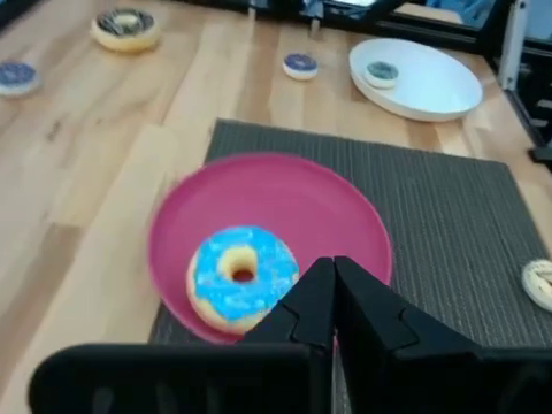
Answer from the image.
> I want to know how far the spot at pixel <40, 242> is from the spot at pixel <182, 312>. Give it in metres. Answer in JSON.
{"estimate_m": 0.142}
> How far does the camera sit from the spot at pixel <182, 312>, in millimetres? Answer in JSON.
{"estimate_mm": 258}
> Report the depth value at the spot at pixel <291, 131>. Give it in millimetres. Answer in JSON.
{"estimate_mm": 441}
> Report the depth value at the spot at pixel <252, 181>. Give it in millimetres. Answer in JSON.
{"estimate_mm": 362}
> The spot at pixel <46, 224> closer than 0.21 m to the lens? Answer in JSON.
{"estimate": false}
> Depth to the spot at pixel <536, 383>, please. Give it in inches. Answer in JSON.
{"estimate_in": 1.3}
